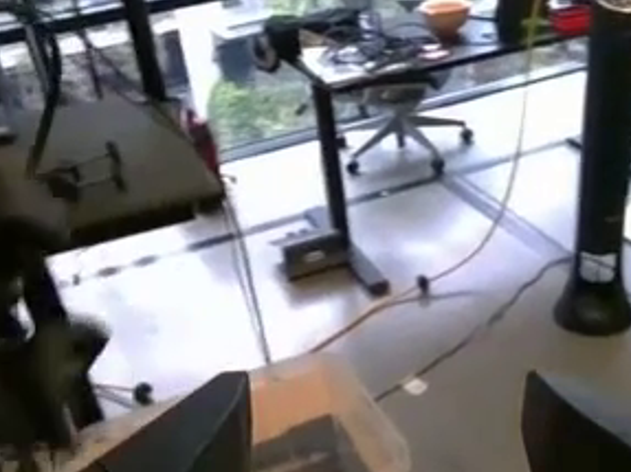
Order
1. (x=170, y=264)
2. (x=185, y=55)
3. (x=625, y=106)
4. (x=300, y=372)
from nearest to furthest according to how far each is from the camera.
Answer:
(x=300, y=372)
(x=625, y=106)
(x=170, y=264)
(x=185, y=55)

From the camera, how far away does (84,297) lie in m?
2.838

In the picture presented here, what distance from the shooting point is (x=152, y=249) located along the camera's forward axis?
10.255ft

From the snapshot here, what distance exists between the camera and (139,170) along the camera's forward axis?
1.132 metres

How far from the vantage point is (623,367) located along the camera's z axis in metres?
2.034

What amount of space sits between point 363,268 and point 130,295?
0.919 meters

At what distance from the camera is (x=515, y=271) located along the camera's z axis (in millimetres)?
2568

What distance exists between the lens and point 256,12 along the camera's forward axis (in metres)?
3.524

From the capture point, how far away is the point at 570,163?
3.281 metres

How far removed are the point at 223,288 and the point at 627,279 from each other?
145.9 cm

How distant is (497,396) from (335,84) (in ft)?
3.454

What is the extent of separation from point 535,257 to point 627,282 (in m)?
0.340

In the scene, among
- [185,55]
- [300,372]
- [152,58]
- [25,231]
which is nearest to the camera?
[25,231]

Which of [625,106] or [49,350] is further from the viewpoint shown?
[625,106]

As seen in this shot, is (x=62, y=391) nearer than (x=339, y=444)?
Yes

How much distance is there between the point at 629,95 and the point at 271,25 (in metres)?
1.294

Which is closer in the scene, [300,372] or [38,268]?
[38,268]

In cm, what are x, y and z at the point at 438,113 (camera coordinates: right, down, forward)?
(64.9, -64.4, 380.1)

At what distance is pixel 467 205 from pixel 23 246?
9.265 ft

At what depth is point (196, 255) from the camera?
300.9cm

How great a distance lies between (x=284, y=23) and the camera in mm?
2645

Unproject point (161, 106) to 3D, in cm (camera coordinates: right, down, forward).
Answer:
(-29.8, -25.0, 141.3)

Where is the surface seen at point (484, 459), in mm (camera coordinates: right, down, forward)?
(436, 577, 1803)
